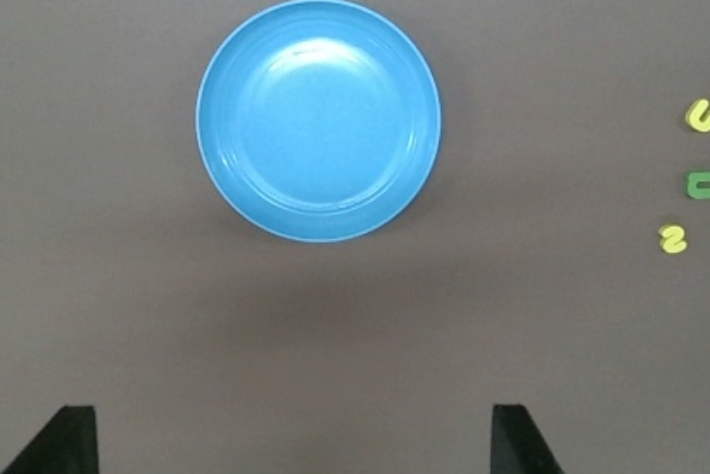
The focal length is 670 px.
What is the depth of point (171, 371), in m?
0.601
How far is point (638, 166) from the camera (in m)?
0.572
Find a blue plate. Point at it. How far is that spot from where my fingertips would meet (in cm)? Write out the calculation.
Where the fingertips would meet: at (296, 420), depth ~ 16.4 cm
Blue plate: at (320, 106), depth ~ 55.9 cm
Ahead = object depth - fingertip depth = 55.9 - 16.4 = 39.5 cm
Right of the fingertips ~ -0.5 cm
Down from the fingertips ~ -11.3 cm
Straight-line distance = sqrt(ahead**2 + right**2 + down**2) = sqrt(39.5**2 + (-0.5)**2 + (-11.3)**2) = 41.1 cm
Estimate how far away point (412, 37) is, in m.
0.553
